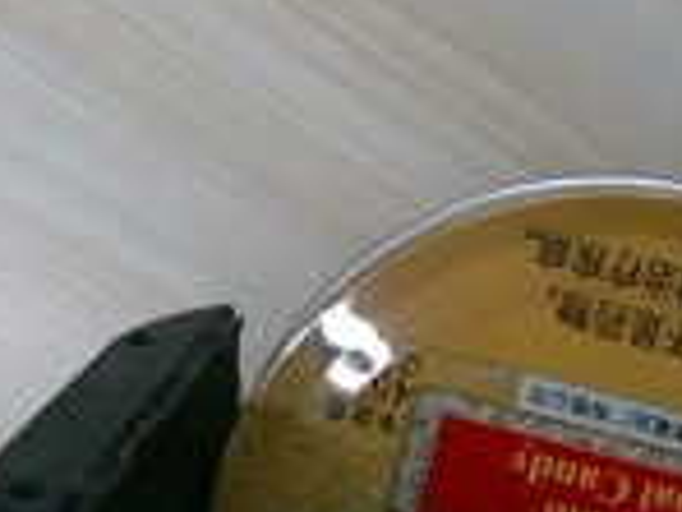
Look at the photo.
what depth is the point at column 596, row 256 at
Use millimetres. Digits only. 70
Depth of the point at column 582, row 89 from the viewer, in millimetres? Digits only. 135
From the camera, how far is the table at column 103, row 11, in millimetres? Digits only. 142
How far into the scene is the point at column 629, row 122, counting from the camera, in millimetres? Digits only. 134
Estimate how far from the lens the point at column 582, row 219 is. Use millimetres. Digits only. 71
